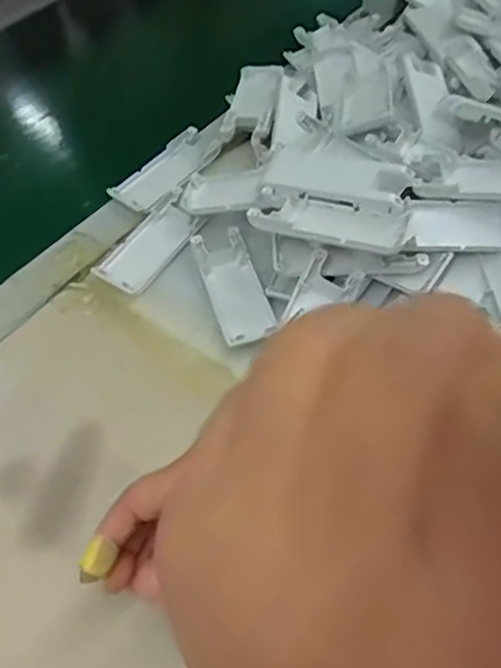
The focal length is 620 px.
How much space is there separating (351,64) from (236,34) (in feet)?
3.507

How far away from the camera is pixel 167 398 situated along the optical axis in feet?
1.367

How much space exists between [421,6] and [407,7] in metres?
0.013

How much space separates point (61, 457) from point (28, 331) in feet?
0.337

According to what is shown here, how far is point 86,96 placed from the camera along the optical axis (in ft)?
5.047

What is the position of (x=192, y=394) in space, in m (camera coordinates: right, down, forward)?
(-0.039, 0.041, 0.416)

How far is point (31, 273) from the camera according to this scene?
18.65 inches

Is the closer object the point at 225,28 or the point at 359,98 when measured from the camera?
the point at 359,98

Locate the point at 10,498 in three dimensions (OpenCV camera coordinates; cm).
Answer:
(-14.9, 10.2, 38.2)

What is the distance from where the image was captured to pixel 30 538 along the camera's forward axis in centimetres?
36.9

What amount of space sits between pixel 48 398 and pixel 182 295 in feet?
0.391

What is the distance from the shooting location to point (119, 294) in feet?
1.506

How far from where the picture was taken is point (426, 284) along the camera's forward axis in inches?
16.69

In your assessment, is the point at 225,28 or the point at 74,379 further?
the point at 225,28

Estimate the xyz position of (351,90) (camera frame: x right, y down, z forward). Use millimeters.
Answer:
(81, -197, 512)

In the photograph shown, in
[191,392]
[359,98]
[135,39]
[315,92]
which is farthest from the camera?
[135,39]

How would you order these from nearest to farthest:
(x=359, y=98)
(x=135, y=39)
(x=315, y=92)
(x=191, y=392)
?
(x=191, y=392), (x=359, y=98), (x=315, y=92), (x=135, y=39)

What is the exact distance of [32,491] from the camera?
1.267 ft

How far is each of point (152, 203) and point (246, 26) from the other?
116.0 centimetres

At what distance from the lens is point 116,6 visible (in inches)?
55.19

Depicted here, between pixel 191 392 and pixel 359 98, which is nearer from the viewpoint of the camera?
pixel 191 392

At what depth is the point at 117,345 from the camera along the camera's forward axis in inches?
17.37

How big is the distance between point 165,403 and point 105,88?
1.352m
